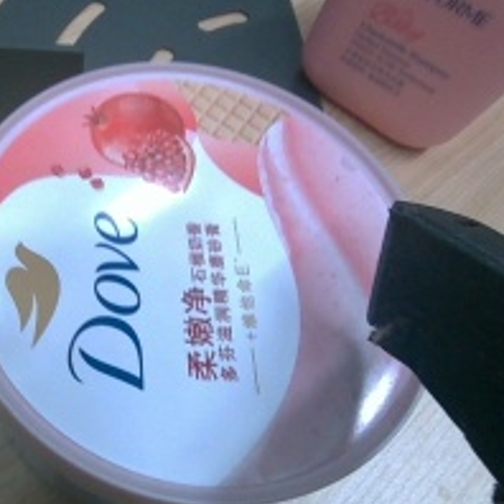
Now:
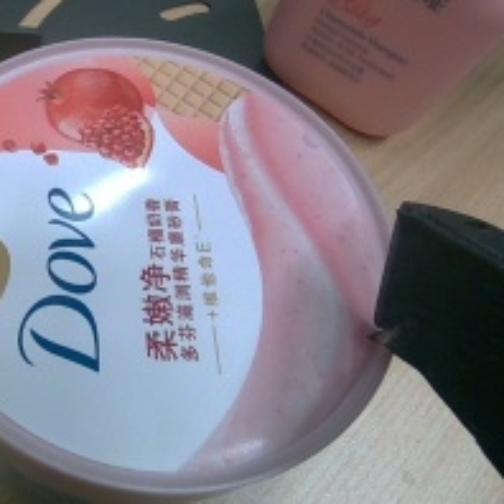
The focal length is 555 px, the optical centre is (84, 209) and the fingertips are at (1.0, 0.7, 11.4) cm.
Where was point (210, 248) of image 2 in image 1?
[249, 271]
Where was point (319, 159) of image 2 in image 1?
[357, 182]
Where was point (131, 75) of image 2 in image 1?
[172, 99]
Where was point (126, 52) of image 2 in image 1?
[167, 76]
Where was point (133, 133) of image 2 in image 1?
[175, 158]
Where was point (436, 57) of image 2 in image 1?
[479, 71]
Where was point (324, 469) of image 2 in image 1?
[358, 481]
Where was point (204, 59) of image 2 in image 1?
[244, 83]
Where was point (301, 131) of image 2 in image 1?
[339, 153]
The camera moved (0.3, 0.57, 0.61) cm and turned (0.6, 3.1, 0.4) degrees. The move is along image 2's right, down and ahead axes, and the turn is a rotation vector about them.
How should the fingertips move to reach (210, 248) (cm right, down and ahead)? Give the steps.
Same point in image 1: (249, 271)
Lens distortion: small
Corrected for the turn = (249, 271) rotated by (-0.6, -3.1, -0.4) degrees = (217, 275)
Disparity in y = 275 - 248 = 27 px
Pixels from centre = 275 - 209 = 66 px
Depth = (focal length * move down - pixels from centre * move ahead) / disparity = (555 * 0.57 - 66 * 0.61) / 27 = (316.35 - 40.26) / 27 = 276.09 / 27 = 10.2 cm
Right of the camera = (x - centre x) * depth / focal length = (210 - 84) * 10.2 / 555 = 2.3 cm
Down from the camera = (y - centre y) * depth / focal length = (248 - 209) * 10.2 / 555 = 0.7 cm
Offset = (right, down, depth) - fingertips = (2.3, 0.7, 10.2) - (1.0, 0.7, 11.4) = (1.3, 0.0, -1.2) cm
Is that point where the fingertips would close? yes
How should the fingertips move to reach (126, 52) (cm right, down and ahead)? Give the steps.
Same point in image 1: (167, 76)
Lens distortion: small
Corrected for the turn = (167, 76) rotated by (-0.6, -3.1, -0.4) degrees = (135, 83)
Disparity in y = 83 - 52 = 31 px
Pixels from centre = 83 - 209 = -126 px
Depth = (focal length * move down - pixels from centre * move ahead) / disparity = (555 * 0.57 - (-126) * 0.61) / 31 = (316.35 - (-76.86)) / 31 = 393.21 / 31 = 12.7 cm
Right of the camera = (x - centre x) * depth / focal length = (126 - 84) * 12.7 / 555 = 1.0 cm
Down from the camera = (y - centre y) * depth / focal length = (52 - 209) * 12.7 / 555 = -3.6 cm
Offset = (right, down, depth) - fingertips = (1.0, -3.6, 12.7) - (1.0, 0.7, 11.4) = (0.0, -4.3, 1.3) cm
Is that point where the fingertips would close? no
